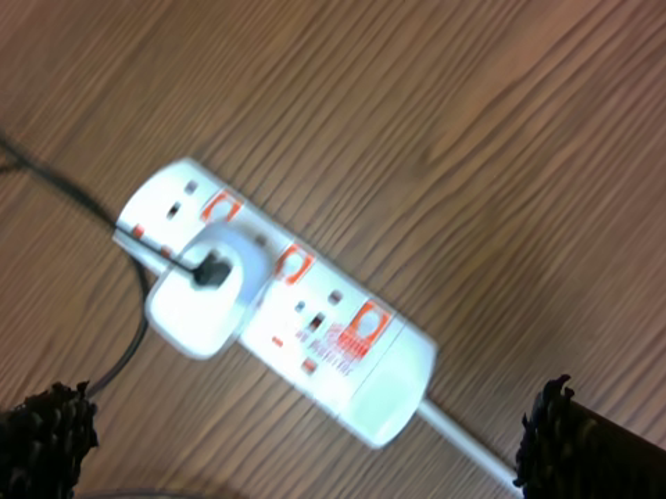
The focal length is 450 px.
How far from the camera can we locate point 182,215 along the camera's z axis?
0.267 meters

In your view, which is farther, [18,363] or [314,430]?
[18,363]

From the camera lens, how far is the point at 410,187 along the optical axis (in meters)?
0.281

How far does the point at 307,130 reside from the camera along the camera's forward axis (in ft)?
0.954

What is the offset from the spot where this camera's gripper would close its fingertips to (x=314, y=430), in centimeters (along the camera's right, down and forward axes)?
(-0.7, 7.6, 17.9)

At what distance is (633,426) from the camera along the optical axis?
25.7 cm

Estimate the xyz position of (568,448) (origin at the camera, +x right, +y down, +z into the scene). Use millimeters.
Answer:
(43, 36, 83)

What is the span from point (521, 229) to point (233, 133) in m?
0.190

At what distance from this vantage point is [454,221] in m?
0.276

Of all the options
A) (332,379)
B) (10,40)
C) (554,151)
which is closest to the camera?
(332,379)

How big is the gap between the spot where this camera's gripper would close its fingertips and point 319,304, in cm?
16.1

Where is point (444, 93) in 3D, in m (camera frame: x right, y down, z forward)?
(0.070, -0.098, 0.284)

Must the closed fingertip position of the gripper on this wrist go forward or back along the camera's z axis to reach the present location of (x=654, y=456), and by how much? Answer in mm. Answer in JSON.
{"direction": "back", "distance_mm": 27}

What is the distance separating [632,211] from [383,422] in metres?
0.187

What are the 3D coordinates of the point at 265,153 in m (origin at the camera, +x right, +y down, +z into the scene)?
(-0.044, -0.063, 0.292)

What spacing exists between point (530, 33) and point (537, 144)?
0.071 metres

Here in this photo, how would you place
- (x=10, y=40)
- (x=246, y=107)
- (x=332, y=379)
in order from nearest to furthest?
(x=332, y=379), (x=246, y=107), (x=10, y=40)

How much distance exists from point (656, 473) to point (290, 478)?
0.246 metres

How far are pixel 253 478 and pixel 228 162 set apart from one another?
20.1 centimetres

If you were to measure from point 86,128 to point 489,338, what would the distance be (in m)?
0.300

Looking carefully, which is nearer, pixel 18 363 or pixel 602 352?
pixel 602 352

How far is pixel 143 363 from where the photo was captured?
0.288 metres

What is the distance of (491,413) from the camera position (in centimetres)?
26.5

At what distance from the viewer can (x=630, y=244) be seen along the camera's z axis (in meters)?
0.265

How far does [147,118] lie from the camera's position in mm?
301

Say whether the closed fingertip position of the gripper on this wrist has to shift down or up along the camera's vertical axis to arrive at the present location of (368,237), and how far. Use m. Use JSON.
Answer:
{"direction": "up", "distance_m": 0.042}

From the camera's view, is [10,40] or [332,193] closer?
[332,193]
